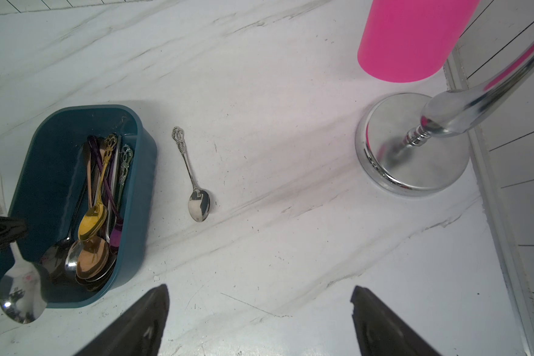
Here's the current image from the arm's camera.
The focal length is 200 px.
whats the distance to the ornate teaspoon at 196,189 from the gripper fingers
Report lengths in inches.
9.5 in.
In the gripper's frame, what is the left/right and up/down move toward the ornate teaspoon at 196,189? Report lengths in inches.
Left 3.9 in, down 2.4 in.
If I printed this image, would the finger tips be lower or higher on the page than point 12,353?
Higher.
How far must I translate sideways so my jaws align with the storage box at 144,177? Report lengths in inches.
Left 6.5 in.
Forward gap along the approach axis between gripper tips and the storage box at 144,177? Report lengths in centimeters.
20.1 cm.
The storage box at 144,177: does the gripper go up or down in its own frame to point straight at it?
Down.
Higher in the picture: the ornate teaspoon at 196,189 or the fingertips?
The ornate teaspoon at 196,189.
